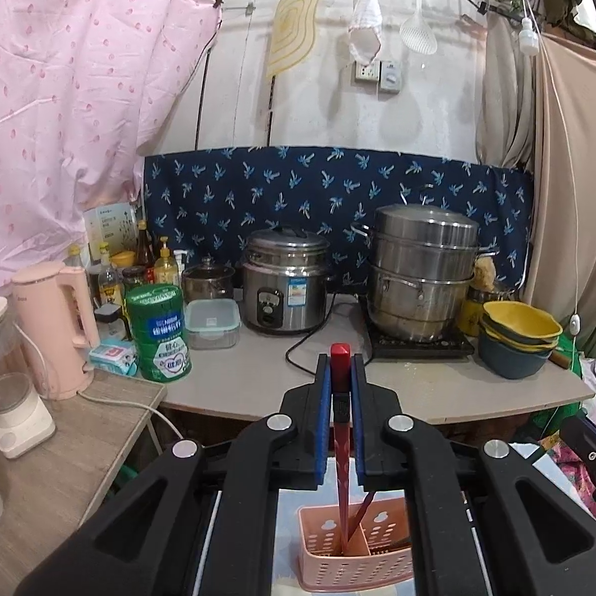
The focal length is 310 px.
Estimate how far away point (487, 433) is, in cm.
74.5
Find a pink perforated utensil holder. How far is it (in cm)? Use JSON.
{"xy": [324, 539], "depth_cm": 26.2}
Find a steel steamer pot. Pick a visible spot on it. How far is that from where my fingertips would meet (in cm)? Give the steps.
Where the fingertips would meet: at (339, 361), depth ≈ 13.1 cm
Steel steamer pot: at (424, 249), depth ≈ 67.8 cm
Forward = object depth − fingertip depth = 67.8 − 13.1 = 54.7 cm
Right of the fingertips ≈ 19.0 cm
Down from the fingertips ≈ -10.7 cm
Total distance = √(forward² + right² + down²) = √(54.7² + 19.0² + (-10.7)²) = 58.9 cm
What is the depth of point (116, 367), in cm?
52.1
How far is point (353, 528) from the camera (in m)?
0.244
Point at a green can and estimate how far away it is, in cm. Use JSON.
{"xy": [153, 306], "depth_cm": 51.1}
